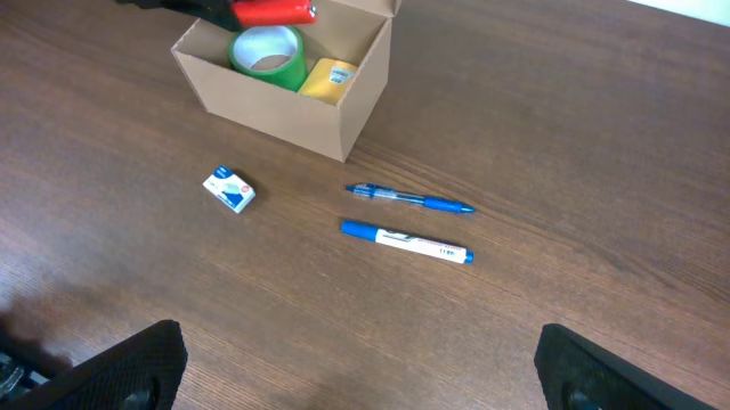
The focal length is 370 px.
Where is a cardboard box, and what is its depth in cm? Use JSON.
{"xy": [348, 38], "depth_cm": 44.2}
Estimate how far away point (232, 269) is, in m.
0.39
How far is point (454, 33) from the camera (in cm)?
52.3
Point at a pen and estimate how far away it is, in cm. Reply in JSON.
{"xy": [449, 252], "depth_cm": 37.9}
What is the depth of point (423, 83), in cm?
48.5
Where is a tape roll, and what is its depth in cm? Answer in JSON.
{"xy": [265, 46], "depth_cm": 48.0}
